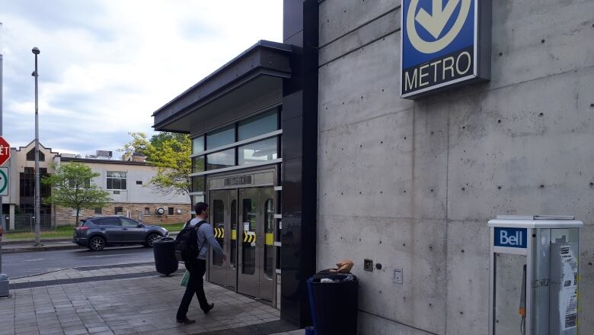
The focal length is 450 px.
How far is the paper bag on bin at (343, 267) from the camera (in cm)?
598.8
